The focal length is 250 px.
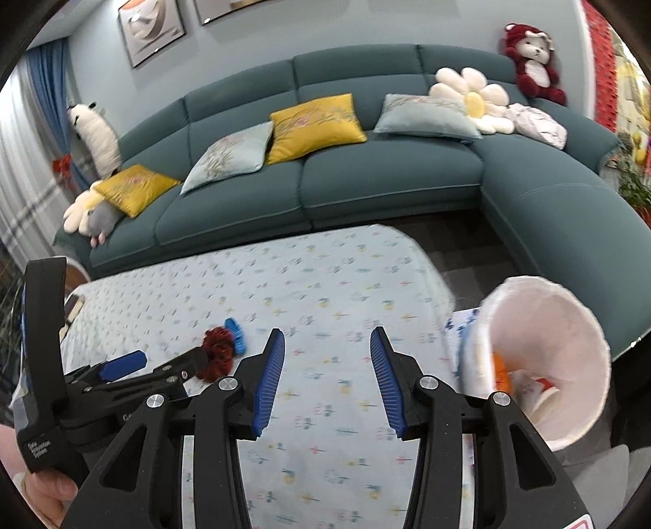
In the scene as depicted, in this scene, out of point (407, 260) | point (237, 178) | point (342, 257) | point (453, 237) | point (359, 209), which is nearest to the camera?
point (407, 260)

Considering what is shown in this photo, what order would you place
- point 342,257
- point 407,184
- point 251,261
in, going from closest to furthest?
point 342,257 < point 251,261 < point 407,184

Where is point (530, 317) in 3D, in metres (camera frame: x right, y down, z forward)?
(0.336, 0.072, 0.314)

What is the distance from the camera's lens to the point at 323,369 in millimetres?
308

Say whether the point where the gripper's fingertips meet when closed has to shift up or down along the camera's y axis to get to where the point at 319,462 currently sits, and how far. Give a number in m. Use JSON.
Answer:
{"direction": "down", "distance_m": 0.173}

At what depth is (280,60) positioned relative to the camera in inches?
41.28

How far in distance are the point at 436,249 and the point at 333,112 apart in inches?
29.66

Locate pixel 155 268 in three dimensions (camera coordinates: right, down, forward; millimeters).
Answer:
(-462, -15, 567)

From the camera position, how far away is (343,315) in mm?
360

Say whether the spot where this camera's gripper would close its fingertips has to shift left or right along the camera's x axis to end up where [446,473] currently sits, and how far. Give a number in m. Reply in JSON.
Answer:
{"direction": "right", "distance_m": 0.028}

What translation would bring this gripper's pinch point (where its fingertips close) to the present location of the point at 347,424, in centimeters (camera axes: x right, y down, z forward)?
(2.2, 13.5, 12.2)

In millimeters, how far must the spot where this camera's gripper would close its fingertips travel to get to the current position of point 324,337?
219

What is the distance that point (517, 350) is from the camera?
359mm

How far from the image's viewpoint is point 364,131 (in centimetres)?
100.9

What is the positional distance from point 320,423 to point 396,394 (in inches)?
8.88

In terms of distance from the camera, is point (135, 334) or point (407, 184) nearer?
point (135, 334)

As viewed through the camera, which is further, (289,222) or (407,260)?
(289,222)

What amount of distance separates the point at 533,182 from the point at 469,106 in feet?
2.341

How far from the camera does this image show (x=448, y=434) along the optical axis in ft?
0.179

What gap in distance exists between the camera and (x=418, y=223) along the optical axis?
3.724 ft

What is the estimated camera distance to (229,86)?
1.077 metres

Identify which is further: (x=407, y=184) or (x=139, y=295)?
(x=407, y=184)

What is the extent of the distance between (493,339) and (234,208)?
2.947ft

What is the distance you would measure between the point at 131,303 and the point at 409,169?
93.8 centimetres

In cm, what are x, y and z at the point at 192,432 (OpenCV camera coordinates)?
(-4.5, 5.4, 6.4)

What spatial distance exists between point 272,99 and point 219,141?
39.7 cm

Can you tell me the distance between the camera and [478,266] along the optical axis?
0.902 m
